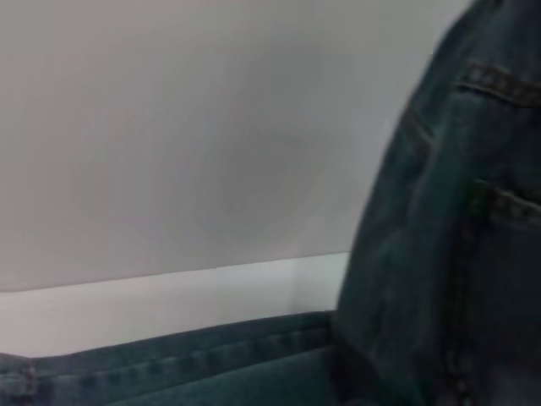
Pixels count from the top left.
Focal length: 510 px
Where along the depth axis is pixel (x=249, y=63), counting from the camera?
305 mm
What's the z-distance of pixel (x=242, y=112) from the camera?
320 mm
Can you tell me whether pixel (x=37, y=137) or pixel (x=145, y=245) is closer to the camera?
pixel (x=37, y=137)
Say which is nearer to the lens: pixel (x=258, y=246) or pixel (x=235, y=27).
pixel (x=235, y=27)
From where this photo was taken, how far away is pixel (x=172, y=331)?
313 mm
